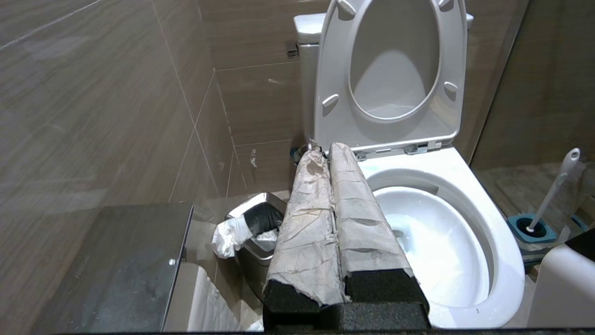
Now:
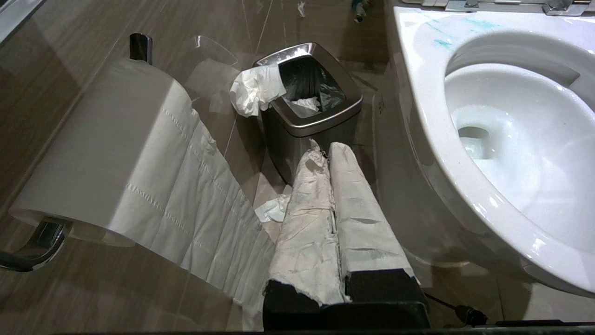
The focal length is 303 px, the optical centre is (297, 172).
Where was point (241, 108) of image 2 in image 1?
[221, 253]
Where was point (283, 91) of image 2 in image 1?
[251, 234]
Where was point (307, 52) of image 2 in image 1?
[264, 199]
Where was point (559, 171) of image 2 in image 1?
[450, 252]
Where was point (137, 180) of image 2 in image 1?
[191, 322]
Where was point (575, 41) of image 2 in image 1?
[426, 169]
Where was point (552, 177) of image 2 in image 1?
[448, 256]
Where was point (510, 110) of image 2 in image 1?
[410, 214]
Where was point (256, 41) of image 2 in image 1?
[224, 197]
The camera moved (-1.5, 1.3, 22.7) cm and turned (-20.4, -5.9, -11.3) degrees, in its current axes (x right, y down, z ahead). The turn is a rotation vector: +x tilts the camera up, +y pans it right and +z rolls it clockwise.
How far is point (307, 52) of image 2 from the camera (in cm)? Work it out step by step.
Match in image 1: (264, 199)
Lens distortion: small
Without the rotation = (264, 199) rotated by (20.4, 5.9, 11.3) degrees = (301, 86)
Shift in y = 86 - 52 = 34 px
Pixels from centre = 86 - 172 = -86 px
Depth = (focal length · move down - pixels from centre · move ahead) / shift = (303 · 1.3 - (-86) · 22.7) / 34 = (393.9 - (-1952.2)) / 34 = 2346.1 / 34 = 69.0 cm
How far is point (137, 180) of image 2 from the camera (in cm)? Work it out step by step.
Match in image 1: (191, 322)
Lens distortion: small
Without the rotation = (191, 322) rotated by (20.4, 5.9, 11.3) degrees = (219, 184)
Shift in x = 219 - 137 = 82 px
Pixels from centre = 219 - 297 = -78 px
Depth = (focal length · move right - pixels from centre · move ahead) / shift = (303 · (-1.5) - (-78) · 22.7) / 82 = (-454.5 - (-1770.6)) / 82 = 1316.1 / 82 = 16.0 cm
